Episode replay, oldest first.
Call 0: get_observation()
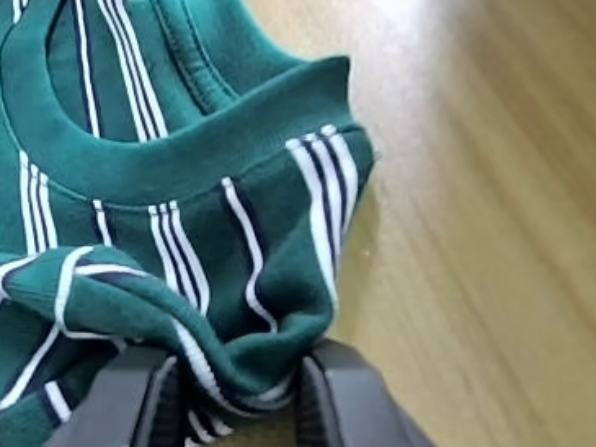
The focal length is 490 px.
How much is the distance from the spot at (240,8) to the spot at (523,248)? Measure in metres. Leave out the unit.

0.093

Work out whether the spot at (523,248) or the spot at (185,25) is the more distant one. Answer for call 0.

spot at (185,25)

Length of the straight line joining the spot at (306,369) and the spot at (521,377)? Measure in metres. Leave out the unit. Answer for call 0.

0.038

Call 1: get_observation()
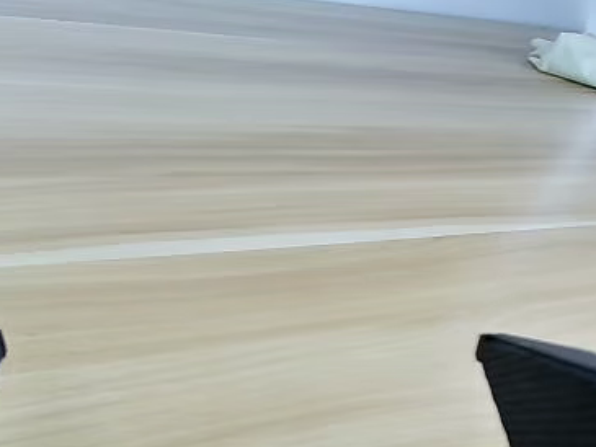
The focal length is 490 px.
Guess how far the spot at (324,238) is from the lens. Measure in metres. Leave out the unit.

0.266

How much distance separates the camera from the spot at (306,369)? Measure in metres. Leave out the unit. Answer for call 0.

0.077

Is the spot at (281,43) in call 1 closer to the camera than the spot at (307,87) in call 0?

No

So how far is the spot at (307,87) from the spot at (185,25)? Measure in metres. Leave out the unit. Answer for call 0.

0.047

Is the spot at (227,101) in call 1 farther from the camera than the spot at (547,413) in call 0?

Yes

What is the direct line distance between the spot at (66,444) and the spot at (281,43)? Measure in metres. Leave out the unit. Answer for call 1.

0.476

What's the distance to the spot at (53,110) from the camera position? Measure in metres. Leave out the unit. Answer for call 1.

0.312

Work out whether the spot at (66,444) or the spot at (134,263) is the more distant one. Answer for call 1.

spot at (134,263)

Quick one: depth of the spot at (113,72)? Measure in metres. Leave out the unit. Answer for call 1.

0.384

